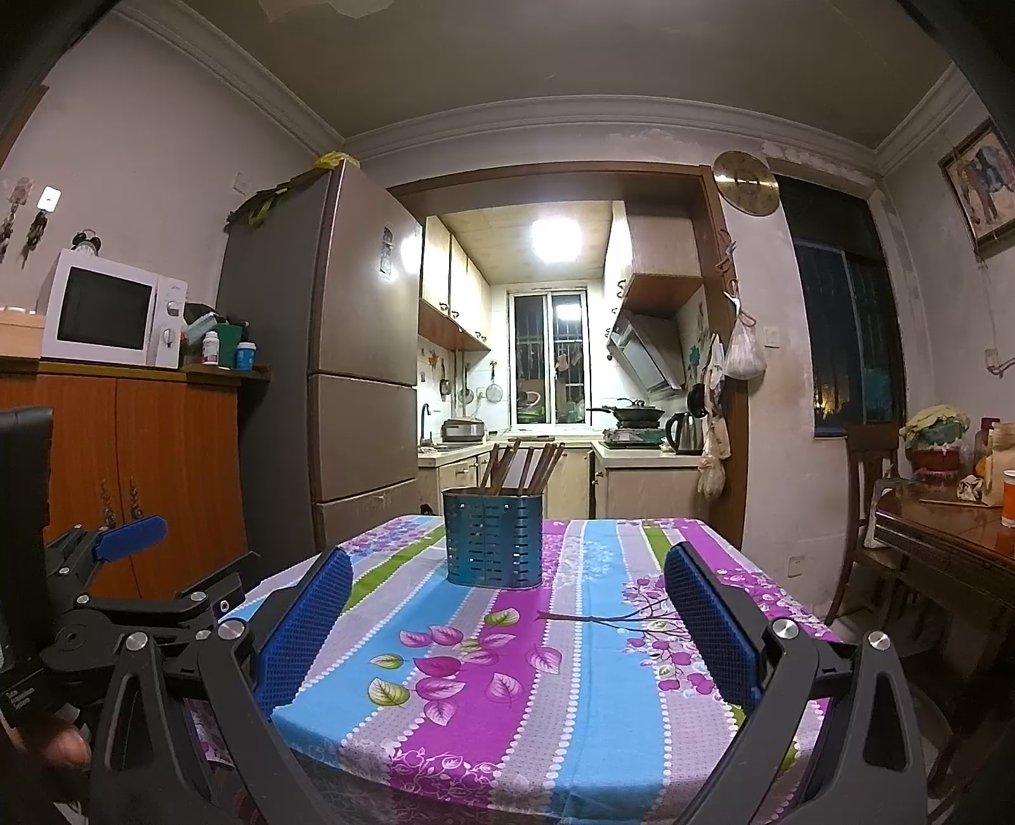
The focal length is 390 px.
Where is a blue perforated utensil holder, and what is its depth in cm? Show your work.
Pixel: (495, 534)
Edges: (446, 537), (541, 539)
Span in pixels = sqrt((541 - 446)**2 + (539 - 537)**2) = 95 px
Real span ~ 14.1 cm
Depth = focal length * real span / span in pixels = 390 * 14.1 / 95 = 57.9 cm
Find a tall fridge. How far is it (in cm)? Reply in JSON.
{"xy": [322, 279], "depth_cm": 95.1}
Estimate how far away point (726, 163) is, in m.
1.284
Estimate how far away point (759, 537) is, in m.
1.345
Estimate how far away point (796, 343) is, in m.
1.302
